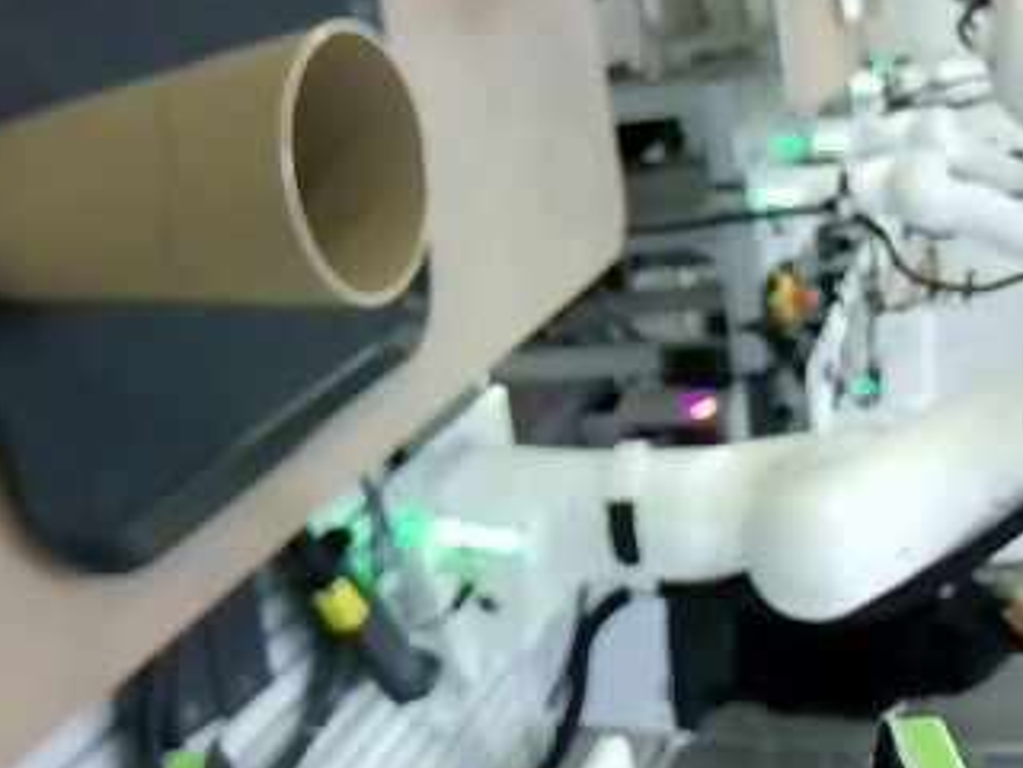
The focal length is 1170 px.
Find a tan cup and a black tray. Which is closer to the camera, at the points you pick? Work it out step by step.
Tan cup: pixel (250, 174), depth ≈ 31.5 cm
Black tray: pixel (129, 414), depth ≈ 47.5 cm
Depths: 31.5 < 47.5
Closer: tan cup
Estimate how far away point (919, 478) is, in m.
0.798
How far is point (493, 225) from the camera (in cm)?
80.5
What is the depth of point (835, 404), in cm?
245.6
